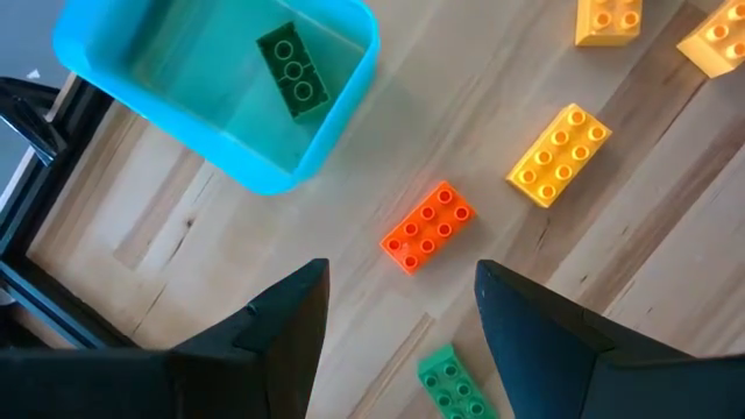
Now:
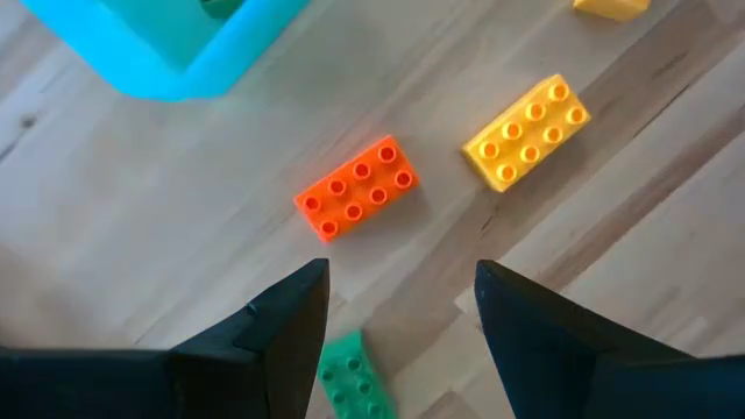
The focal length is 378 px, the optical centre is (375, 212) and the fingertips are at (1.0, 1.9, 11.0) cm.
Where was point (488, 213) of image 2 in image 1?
[541, 227]
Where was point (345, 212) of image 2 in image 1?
[421, 247]
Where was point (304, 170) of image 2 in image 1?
[383, 220]
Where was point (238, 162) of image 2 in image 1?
[332, 223]
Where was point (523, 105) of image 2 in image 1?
[548, 134]
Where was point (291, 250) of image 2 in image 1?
[384, 285]
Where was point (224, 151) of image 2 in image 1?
[321, 218]
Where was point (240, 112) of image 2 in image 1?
[328, 186]
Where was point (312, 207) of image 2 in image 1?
[394, 248]
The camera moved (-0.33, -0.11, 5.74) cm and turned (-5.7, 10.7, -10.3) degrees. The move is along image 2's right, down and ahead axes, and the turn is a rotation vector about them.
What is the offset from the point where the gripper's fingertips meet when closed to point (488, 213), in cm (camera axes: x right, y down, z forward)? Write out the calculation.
Same point in image 1: (541, 227)
Lens distortion: small
Without the rotation = (541, 227) rotated by (5.7, -10.7, 10.3) degrees = (461, 211)
Disparity in x = 461 - 488 = -27 px
Pixels from centre = 461 - 375 = 86 px
Depth = (focal length * move right - pixels from centre * move ahead) / disparity = (378 * (-0.33) - 86 * 5.74) / (-27) = (-124.74 - 493.64) / (-27) = -618.38 / (-27) = 22.9 cm
Right of the camera = (x - centre x) * depth / focal length = (488 - 375) * 22.9 / 378 = 6.8 cm
Down from the camera = (y - centre y) * depth / focal length = (213 - 212) * 22.9 / 378 = 0.1 cm
From the fingertips = (right, down, depth) - fingertips = (6.8, 0.1, 22.9) - (1.0, 1.9, 11.0) = (5.8, -1.8, 11.9) cm
Between the fingers? no
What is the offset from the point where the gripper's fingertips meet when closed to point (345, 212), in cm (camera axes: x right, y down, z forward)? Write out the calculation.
Same point in image 1: (421, 247)
Lens distortion: small
Without the rotation = (421, 247) rotated by (5.7, -10.7, 10.3) degrees = (347, 211)
Disparity in x = 347 - 345 = 2 px, too small to triangulate
Depth: about 20.5 cm
Right of the camera = (x - centre x) * depth / focal length = (345 - 375) * 20.5 / 378 = -1.6 cm
Down from the camera = (y - centre y) * depth / focal length = (212 - 212) * 20.5 / 378 = 0.0 cm
From the fingertips = (right, down, depth) - fingertips = (-1.6, 0.0, 20.5) - (1.0, 1.9, 11.0) = (-2.6, -1.9, 9.5) cm
Between the fingers? no
